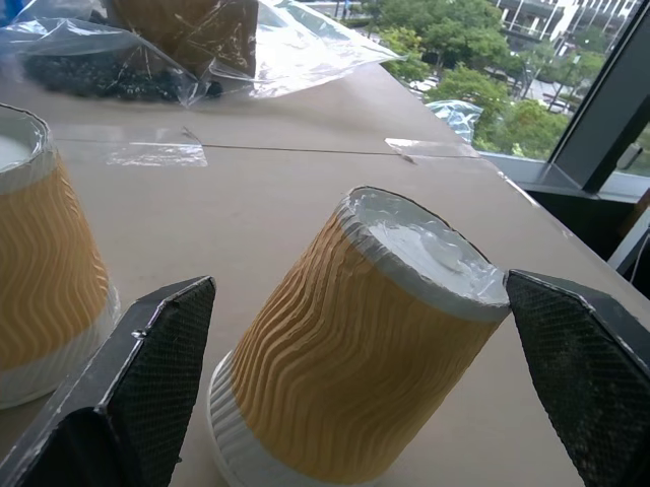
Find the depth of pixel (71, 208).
It's roughly 133 millimetres from the lens.
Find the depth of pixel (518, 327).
It's roughly 94 millimetres from the lens.
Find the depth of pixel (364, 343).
It's roughly 102 millimetres from the lens.
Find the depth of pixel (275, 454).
It's roughly 115 millimetres from the lens.
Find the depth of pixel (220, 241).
It's roughly 223 millimetres from the lens.
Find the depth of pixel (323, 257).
It's roughly 110 millimetres from the lens.
